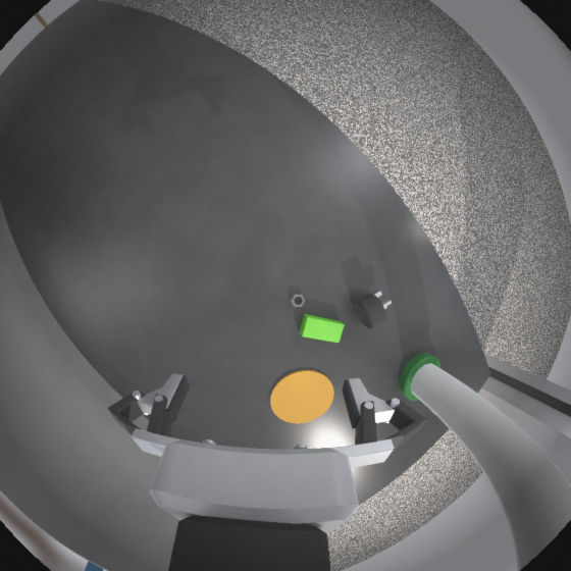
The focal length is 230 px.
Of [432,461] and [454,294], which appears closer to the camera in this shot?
[454,294]

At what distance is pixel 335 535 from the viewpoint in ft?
4.34

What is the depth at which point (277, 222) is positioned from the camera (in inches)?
11.40

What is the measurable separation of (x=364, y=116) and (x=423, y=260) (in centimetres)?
107.5

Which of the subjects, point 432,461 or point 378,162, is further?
point 432,461

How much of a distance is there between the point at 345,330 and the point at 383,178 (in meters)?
0.24

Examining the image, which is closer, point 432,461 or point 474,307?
point 474,307

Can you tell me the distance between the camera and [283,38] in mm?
816

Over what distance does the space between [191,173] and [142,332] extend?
23.0 cm

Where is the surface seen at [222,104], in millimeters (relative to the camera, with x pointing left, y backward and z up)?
(93, -258, 269)

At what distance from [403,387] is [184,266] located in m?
0.40

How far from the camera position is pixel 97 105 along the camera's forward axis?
21.6cm

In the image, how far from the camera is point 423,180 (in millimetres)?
1029

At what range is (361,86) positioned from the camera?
0.92 meters

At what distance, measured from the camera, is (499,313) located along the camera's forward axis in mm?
1250

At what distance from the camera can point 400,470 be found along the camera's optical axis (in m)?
0.39

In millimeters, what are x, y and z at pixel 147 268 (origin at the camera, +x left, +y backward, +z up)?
(185, -269, 23)
